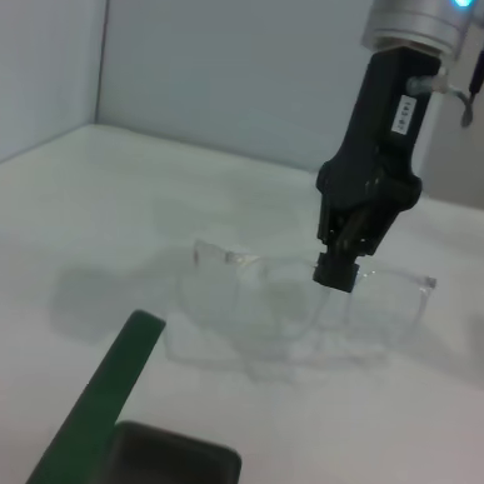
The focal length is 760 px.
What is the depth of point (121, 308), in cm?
51.7
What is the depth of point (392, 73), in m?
0.453
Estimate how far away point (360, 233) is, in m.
0.470
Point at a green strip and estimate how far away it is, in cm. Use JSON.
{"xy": [59, 479], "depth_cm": 24.0}
